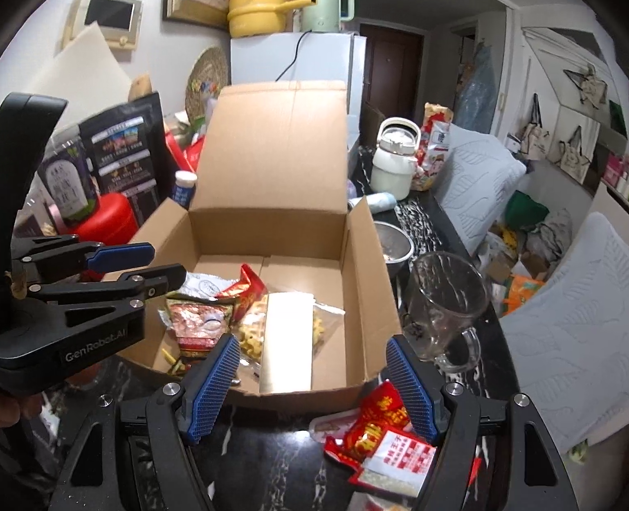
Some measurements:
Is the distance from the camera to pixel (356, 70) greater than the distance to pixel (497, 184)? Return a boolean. True
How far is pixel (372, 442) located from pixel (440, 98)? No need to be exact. About 3.42 m, straight-line.
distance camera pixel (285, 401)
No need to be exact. I'd estimate 0.18 m.
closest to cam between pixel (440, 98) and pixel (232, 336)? Pixel (232, 336), I think.
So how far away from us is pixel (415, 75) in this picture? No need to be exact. The camera is 2.71 m from pixel (415, 75).
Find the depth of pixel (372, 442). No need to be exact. Its depth is about 0.17 m.
